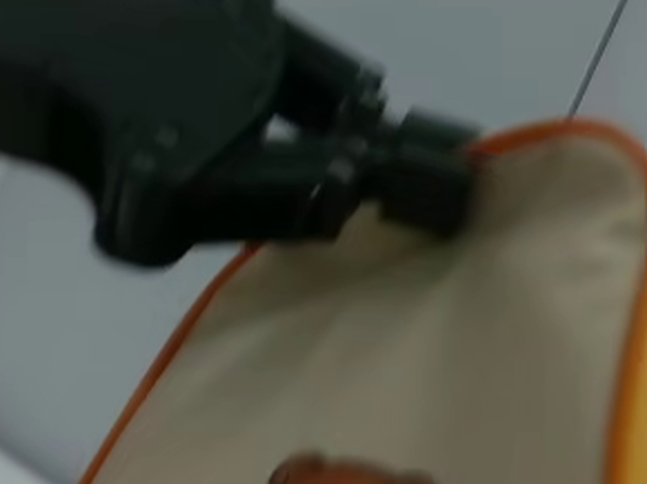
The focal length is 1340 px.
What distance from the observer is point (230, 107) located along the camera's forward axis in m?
0.282

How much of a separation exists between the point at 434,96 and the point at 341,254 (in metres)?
0.415

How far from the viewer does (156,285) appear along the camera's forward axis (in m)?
0.811

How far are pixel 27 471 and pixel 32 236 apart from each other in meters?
0.161

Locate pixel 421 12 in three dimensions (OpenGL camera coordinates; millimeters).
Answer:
(55, 129, -754)

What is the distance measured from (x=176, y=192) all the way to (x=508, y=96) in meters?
0.459

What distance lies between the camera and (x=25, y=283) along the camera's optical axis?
0.879m

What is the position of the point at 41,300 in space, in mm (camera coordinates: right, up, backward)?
(-179, -38, -865)

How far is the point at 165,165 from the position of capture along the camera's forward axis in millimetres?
267

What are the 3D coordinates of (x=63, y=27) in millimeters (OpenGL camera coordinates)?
(-55, 45, -289)

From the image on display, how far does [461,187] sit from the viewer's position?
11.94 inches

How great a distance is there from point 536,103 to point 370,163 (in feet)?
1.342

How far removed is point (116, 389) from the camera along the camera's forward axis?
80.4 centimetres

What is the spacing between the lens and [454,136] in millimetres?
313

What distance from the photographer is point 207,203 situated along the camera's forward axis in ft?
0.895

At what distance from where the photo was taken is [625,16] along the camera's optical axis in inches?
26.65
